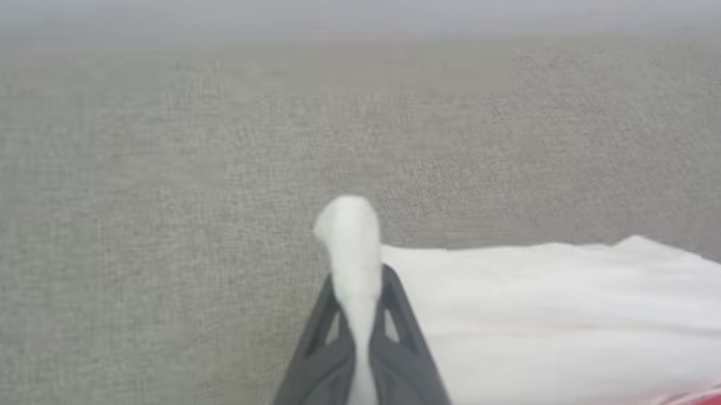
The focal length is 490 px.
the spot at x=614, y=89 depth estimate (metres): 0.361
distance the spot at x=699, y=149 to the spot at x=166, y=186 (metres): 0.349
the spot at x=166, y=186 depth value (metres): 0.256
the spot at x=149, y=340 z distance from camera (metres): 0.209
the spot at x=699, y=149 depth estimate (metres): 0.334
